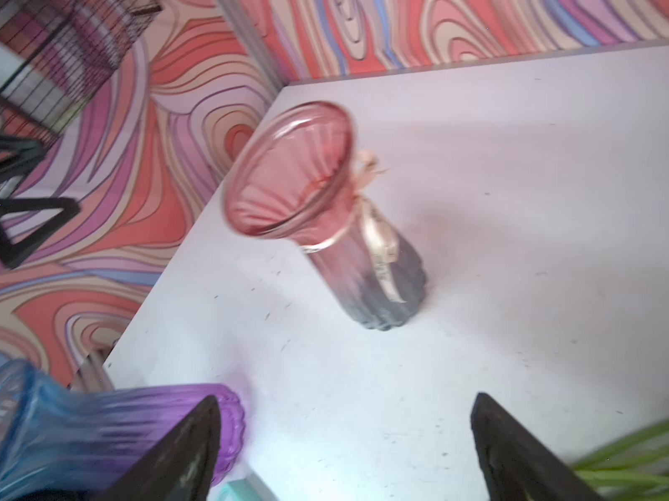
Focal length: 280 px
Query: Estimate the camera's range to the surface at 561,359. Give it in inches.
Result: 9.3 inches
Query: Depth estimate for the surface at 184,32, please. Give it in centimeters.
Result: 58.4 centimeters
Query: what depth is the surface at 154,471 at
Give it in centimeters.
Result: 6.6 centimeters
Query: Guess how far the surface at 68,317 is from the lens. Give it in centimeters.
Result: 55.9 centimeters
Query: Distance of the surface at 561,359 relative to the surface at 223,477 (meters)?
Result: 0.376 meters
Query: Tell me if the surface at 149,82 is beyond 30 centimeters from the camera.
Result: Yes
